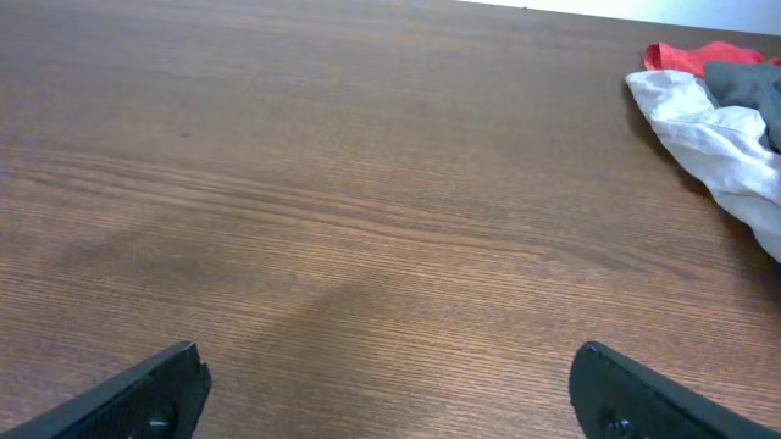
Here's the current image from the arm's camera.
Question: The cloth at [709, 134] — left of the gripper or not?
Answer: nope

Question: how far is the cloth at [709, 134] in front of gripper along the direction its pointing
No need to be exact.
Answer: Approximately 24 cm.

